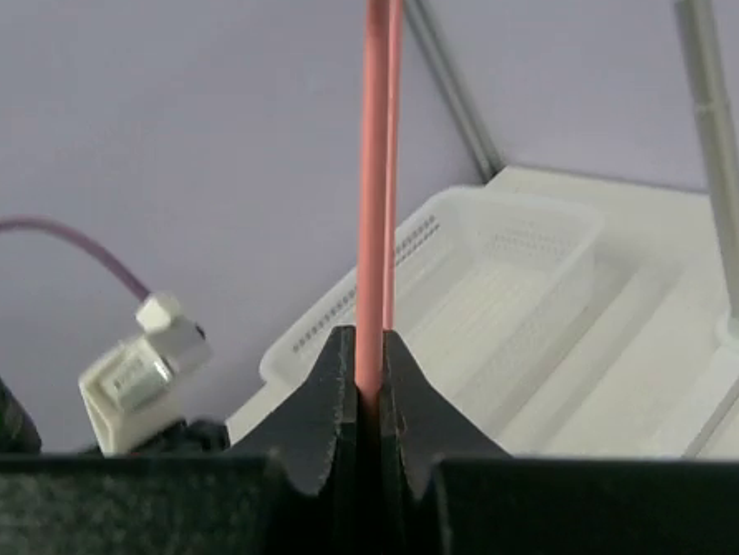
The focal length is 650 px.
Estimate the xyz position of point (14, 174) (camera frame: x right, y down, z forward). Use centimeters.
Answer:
(-39.0, -11.3, 70.9)

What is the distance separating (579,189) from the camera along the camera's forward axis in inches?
34.81

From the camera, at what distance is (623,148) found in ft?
2.641

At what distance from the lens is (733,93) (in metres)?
0.637

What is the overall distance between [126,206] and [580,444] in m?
0.572

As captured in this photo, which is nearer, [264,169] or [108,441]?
[108,441]

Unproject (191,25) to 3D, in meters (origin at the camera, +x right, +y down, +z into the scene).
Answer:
(-0.213, -0.301, 0.766)

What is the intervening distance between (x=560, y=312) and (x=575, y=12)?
0.341 m

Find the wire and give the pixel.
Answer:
(381, 105)

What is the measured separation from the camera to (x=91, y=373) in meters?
0.307

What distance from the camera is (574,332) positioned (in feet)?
2.261

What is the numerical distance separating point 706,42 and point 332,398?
41.0 cm

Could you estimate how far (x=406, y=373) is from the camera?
0.114 meters

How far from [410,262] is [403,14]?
0.366 m

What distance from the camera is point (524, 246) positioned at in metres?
0.770

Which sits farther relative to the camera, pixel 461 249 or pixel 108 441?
pixel 461 249

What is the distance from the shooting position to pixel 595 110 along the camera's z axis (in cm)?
79.9

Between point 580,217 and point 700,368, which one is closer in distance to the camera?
point 700,368
